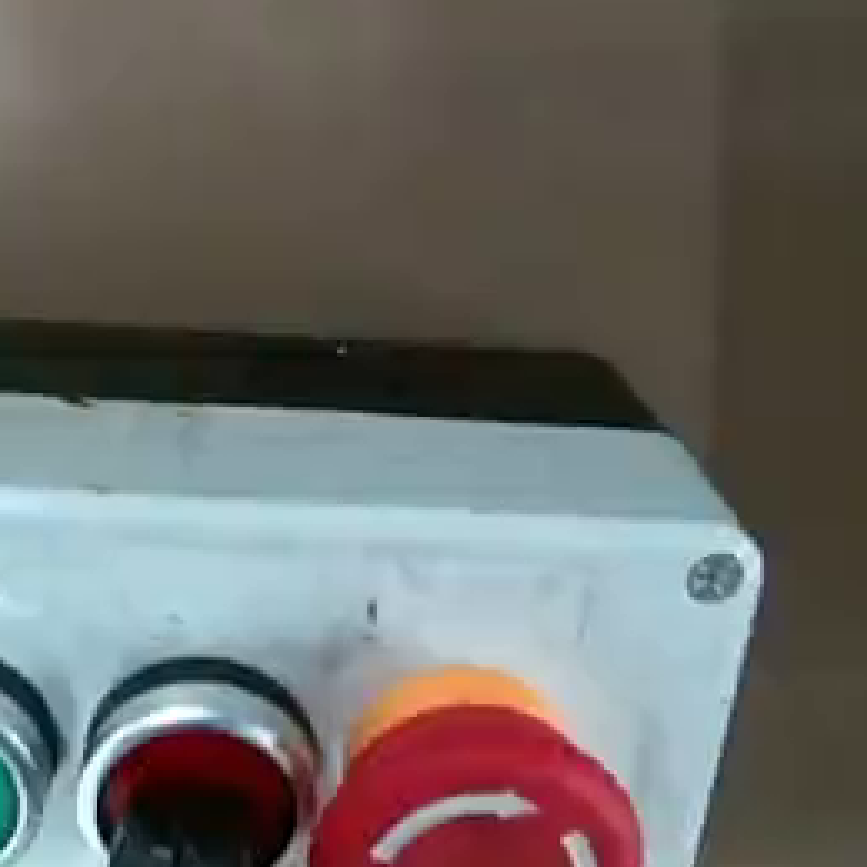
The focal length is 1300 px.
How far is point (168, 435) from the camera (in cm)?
17.2
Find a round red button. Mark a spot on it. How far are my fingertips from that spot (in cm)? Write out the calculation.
Where the fingertips would meet: at (193, 855), depth ≈ 15.6 cm
Round red button: at (475, 841), depth ≈ 14.6 cm
Ahead = object depth - fingertip depth = 14.6 - 15.6 = -1.0 cm
Right of the fingertips ≈ 3.2 cm
Down from the fingertips ≈ -0.5 cm
Total distance = sqrt(ahead^2 + right^2 + down^2) = sqrt((-1.0)^2 + 3.2^2 + (-0.5)^2) = 3.4 cm
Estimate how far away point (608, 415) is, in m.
0.191
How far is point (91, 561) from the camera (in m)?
0.157
